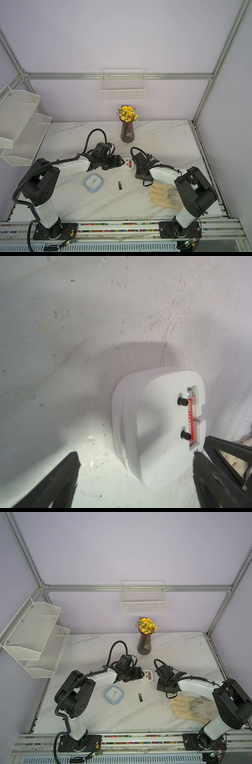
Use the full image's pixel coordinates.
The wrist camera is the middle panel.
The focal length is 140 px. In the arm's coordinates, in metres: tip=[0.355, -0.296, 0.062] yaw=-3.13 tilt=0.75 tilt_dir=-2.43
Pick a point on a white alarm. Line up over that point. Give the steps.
White alarm: at (156, 426)
Going straight down, the gripper lands at: (132, 455)
Gap right in the image ~ 0.019 m
Gap up in the image ~ 0.017 m
Image right, in the arm's axes = (cos(yaw), sin(yaw)) = (cos(-3.13), sin(-3.13)) = (-1.000, -0.012)
Image up, in the arm's axes = (-sin(yaw), cos(yaw)) = (0.012, -1.000)
Move = gap right * image right + gap up * image up = 0.019 * (-1.000, -0.012) + 0.017 * (0.012, -1.000) = (-0.019, -0.017) m
Goal = tip + move = (0.355, -0.296) + (-0.019, -0.017) = (0.336, -0.313) m
Distance to move = sqrt((-0.019)**2 + (-0.017)**2) = 0.025 m
Lined up already (within 0.02 m)? 0.025 >= 0.02, so no
